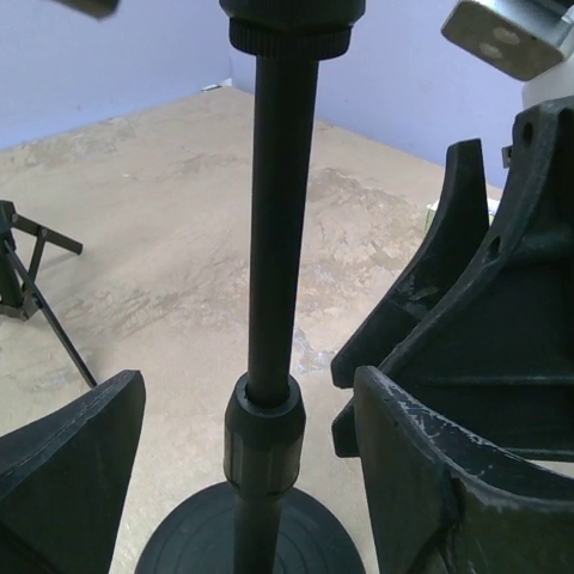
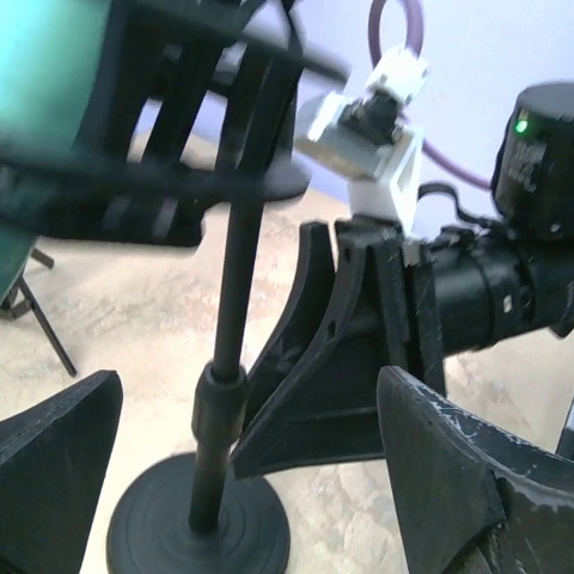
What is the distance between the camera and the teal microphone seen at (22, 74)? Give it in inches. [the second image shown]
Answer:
Estimated at 3.9 inches.
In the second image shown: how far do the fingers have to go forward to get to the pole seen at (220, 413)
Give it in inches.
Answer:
1.5 inches.
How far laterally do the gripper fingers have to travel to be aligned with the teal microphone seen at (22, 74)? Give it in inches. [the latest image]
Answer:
1.6 inches left.
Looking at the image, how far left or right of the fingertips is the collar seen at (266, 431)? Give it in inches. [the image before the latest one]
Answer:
Around 0.2 inches right.
